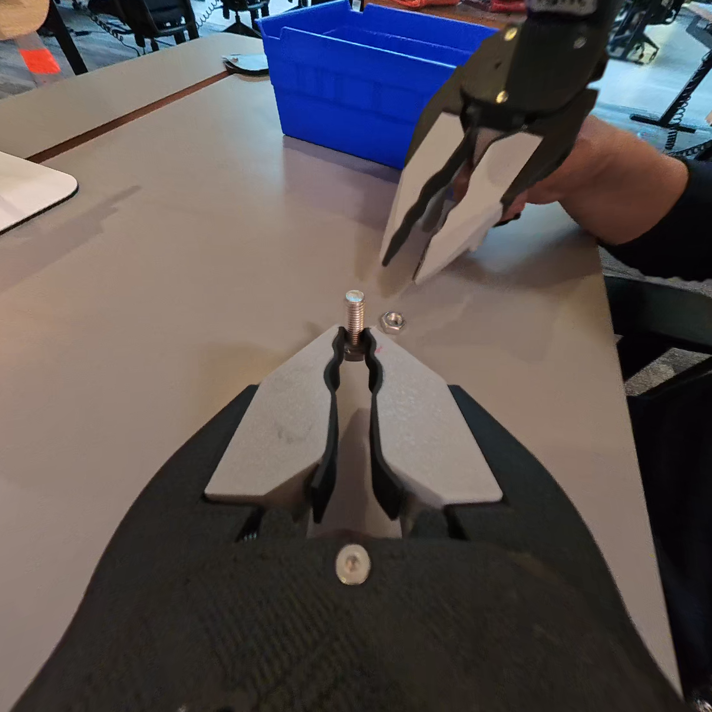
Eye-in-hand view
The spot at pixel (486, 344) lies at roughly 22.7 cm from the camera.
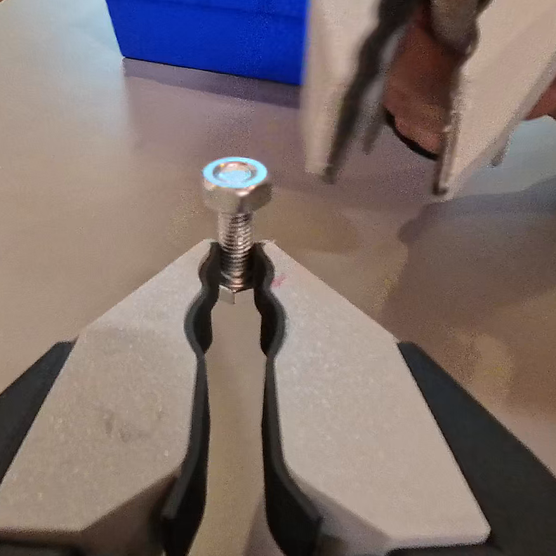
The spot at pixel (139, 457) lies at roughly 7.1 cm from the camera.
